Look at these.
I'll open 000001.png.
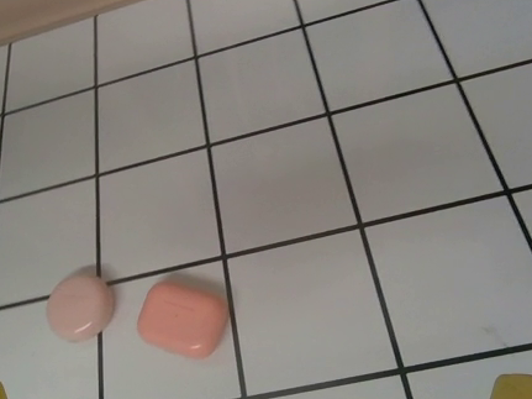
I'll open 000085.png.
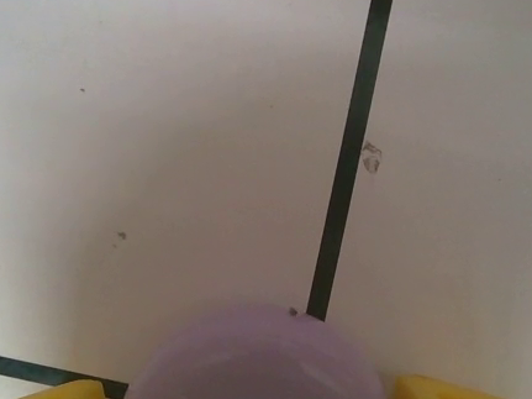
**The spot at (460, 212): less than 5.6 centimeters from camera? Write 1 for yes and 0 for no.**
0

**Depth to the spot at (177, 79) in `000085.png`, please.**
9.4 centimeters

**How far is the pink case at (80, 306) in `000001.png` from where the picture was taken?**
33.4 centimeters

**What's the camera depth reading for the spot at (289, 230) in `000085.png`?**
9.6 centimeters

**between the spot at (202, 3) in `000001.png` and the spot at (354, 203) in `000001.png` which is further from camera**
the spot at (202, 3) in `000001.png`

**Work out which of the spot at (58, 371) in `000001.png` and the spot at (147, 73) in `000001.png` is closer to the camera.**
the spot at (58, 371) in `000001.png`

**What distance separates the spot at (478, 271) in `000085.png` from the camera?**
9.6 centimeters

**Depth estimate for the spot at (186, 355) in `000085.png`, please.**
8.0 centimeters

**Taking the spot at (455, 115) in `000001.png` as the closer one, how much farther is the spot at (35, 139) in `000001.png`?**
6.9 centimeters

